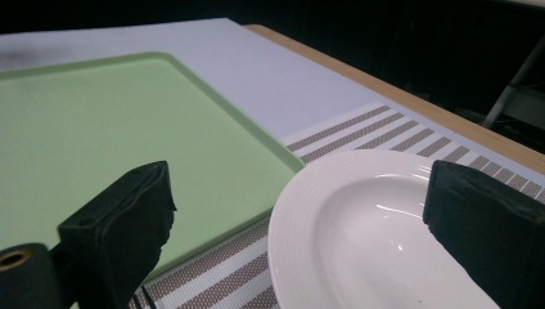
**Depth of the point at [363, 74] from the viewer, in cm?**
54.7cm

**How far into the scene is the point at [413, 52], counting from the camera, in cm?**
174.5cm

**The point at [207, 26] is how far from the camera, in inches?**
26.0in

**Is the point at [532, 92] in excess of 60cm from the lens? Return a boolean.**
true

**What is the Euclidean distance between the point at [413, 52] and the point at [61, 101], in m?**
1.903m

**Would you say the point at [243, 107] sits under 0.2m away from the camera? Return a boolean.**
false

